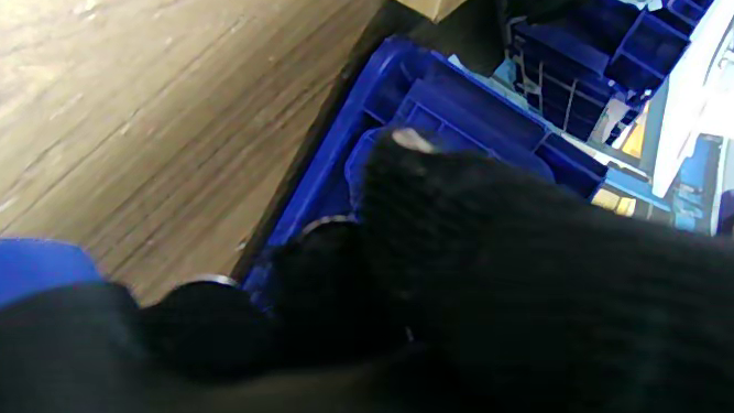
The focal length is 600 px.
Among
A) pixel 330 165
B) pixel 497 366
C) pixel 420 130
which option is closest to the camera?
pixel 497 366

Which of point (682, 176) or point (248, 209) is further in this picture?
point (682, 176)

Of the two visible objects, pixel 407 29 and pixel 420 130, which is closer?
pixel 420 130

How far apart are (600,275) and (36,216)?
0.185m

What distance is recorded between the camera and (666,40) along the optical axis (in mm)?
380

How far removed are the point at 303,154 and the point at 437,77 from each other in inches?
3.50

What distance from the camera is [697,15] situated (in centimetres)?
37.8

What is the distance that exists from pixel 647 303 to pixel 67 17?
0.529 ft

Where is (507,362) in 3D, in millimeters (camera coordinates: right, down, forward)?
(18, 19, 72)

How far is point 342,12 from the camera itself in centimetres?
28.9

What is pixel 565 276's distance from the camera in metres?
0.071

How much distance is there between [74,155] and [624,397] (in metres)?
0.184

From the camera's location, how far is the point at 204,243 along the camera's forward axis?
307 mm

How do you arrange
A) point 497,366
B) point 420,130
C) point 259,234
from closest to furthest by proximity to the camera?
1. point 497,366
2. point 420,130
3. point 259,234

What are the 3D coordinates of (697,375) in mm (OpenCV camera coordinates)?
(36, 18, 61)

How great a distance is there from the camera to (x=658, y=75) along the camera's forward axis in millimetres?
384

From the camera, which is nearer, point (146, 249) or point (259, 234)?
point (146, 249)

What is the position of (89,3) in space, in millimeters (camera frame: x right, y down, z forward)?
(-72, -53, 172)

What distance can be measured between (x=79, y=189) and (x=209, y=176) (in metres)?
0.069

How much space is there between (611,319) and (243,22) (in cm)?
19.8

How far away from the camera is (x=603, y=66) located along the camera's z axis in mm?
392

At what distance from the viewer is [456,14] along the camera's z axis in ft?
1.398

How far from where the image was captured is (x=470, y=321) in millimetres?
76
